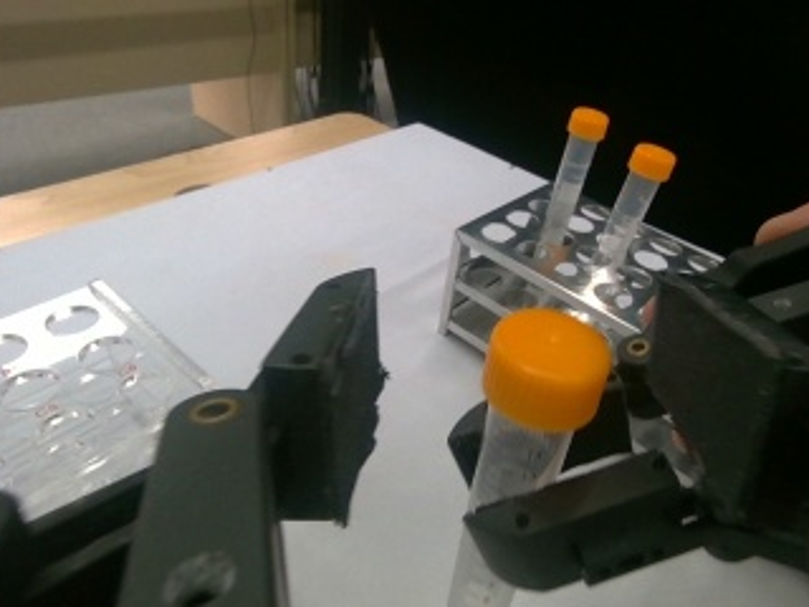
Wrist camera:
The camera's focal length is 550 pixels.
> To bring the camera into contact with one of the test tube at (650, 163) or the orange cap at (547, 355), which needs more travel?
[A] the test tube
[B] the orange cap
A
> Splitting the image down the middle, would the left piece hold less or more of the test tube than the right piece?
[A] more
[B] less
B
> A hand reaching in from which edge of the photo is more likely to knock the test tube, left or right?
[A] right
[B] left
A
